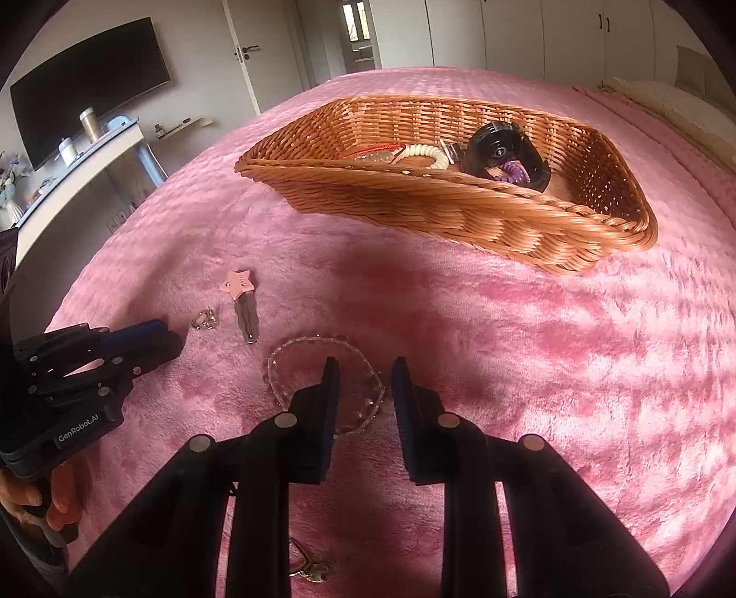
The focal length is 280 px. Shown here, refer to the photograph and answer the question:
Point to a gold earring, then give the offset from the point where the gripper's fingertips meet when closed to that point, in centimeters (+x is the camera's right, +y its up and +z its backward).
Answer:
(205, 320), offset (-10.7, 2.3, -3.4)

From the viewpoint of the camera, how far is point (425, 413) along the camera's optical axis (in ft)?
0.269

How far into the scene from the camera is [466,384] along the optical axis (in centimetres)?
11.7

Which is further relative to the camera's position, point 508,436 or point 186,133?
point 186,133

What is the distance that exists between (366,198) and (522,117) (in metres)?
0.188

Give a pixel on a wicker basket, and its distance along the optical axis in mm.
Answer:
(460, 212), 143 mm

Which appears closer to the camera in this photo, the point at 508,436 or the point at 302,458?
the point at 302,458

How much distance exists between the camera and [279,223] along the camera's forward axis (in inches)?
8.65

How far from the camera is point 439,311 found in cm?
14.4

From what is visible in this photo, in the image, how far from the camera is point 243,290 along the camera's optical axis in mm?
169

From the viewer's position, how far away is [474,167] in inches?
6.60

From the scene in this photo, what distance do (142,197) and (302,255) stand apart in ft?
5.319

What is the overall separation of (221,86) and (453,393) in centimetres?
223.9

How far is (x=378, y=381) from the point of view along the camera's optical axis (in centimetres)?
12.5

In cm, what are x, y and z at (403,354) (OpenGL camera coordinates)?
(1.7, -2.6, -13.1)

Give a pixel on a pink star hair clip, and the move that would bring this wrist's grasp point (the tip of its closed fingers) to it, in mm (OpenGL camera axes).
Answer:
[242,299], offset (-80, 36, -38)

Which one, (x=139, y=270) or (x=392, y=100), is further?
(x=392, y=100)

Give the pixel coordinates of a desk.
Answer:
[78, 161]

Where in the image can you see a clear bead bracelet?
[272,374]

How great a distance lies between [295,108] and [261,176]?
0.563 meters

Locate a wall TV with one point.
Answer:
(92, 88)

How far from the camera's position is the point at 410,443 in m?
0.074

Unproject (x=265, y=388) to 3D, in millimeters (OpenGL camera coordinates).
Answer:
(-50, -45, -129)
